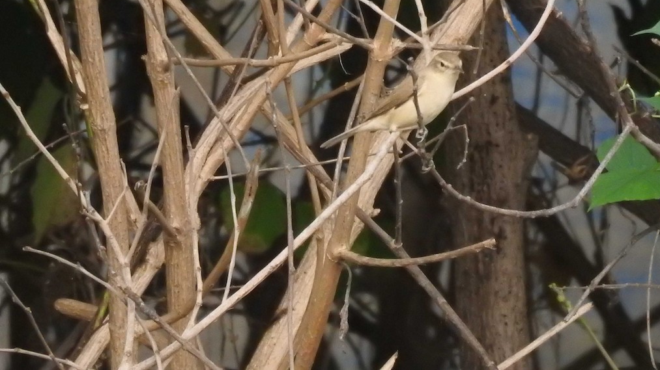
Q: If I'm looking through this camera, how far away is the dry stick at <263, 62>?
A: 91.1 cm from the camera.
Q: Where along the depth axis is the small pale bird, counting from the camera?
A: About 97.2 cm from the camera.
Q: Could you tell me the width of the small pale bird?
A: I'd put it at 3.6 cm.
